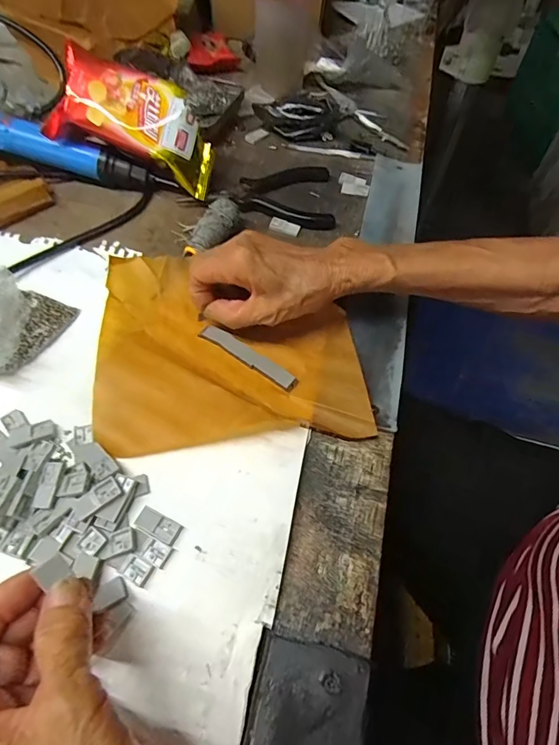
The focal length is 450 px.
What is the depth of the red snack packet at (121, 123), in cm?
41.0
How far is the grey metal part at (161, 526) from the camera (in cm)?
27.1
